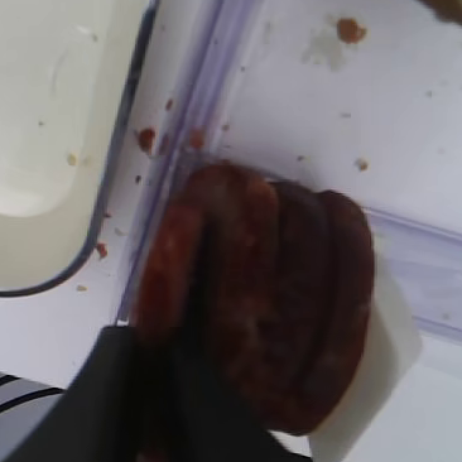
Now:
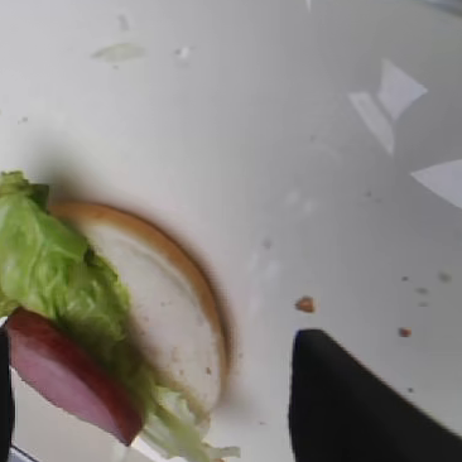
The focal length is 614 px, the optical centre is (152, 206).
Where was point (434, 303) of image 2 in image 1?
out of view
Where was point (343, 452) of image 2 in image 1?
on the gripper
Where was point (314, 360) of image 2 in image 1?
on the gripper
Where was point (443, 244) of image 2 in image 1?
out of view
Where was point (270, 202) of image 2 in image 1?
out of view
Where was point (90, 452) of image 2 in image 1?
out of view
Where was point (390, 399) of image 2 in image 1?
on the gripper
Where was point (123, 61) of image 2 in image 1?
out of view
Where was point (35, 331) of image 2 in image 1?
out of view
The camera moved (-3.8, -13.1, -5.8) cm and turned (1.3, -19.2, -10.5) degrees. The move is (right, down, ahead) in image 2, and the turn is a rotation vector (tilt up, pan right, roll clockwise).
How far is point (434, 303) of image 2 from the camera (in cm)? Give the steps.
Same point in image 1: out of view, so can't triangulate
Depth by eye ≈ 16.6 cm
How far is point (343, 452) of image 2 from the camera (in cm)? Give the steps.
Same point in image 1: it moves with the camera, so can't triangulate
Depth by eye ≈ 9.3 cm
